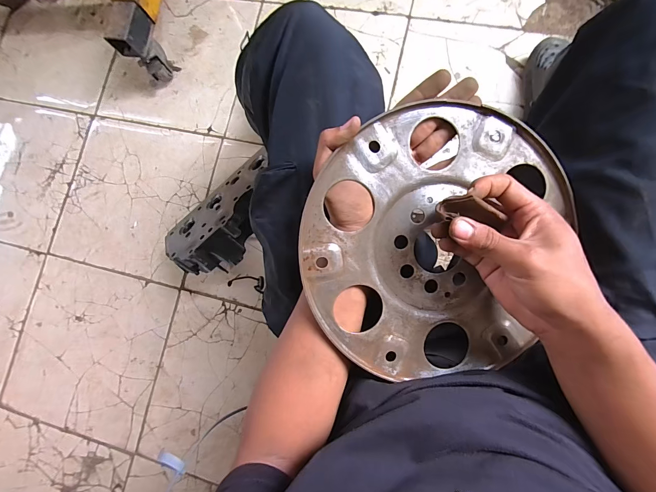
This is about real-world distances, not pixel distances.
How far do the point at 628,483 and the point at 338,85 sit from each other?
42.6cm

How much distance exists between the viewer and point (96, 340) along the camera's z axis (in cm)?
82.0

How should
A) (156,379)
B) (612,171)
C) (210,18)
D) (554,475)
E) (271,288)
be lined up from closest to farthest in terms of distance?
1. (554,475)
2. (612,171)
3. (271,288)
4. (156,379)
5. (210,18)

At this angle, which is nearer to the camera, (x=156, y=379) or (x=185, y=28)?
(x=156, y=379)

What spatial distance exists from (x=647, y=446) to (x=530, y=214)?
19.3 centimetres

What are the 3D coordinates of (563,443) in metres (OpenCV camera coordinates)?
(0.193, 0.162, 0.262)

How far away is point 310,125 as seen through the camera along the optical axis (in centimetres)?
32.8

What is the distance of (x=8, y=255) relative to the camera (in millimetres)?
849

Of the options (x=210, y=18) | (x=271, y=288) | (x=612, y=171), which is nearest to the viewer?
(x=612, y=171)

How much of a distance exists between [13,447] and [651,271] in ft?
4.151

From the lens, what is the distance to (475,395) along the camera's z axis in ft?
0.904

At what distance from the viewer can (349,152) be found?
0.958 feet

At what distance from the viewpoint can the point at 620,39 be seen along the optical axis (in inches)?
11.07

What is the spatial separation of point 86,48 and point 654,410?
4.421 ft

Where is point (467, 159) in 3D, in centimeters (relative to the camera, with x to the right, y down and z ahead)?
(13.2, -8.2, 30.3)

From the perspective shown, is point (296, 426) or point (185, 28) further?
point (185, 28)

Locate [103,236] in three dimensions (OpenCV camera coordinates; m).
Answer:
(-0.598, -0.025, 0.854)

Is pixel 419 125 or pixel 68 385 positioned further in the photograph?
pixel 68 385

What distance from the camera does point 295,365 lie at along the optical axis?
308 millimetres

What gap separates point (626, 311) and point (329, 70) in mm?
364

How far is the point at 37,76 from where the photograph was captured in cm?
93.9

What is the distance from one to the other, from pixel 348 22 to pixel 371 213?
76.5 centimetres

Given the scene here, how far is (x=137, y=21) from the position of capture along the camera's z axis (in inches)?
29.37
